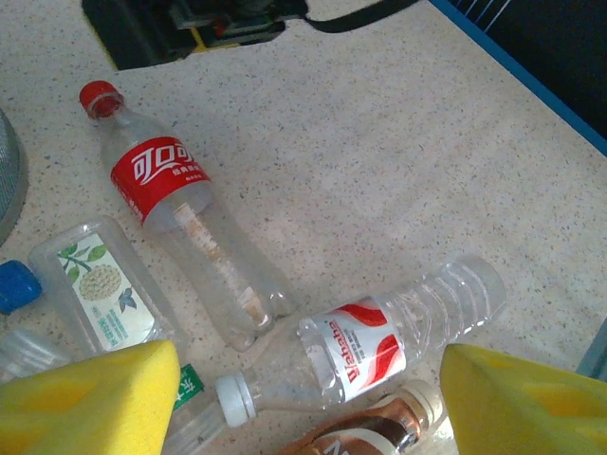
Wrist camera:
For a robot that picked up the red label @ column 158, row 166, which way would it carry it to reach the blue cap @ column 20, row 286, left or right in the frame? left
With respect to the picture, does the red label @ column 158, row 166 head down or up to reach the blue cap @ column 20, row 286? down
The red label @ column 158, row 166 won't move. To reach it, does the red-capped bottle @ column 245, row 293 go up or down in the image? up
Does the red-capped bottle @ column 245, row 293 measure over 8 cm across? no
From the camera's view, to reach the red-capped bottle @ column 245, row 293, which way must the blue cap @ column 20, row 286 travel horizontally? right
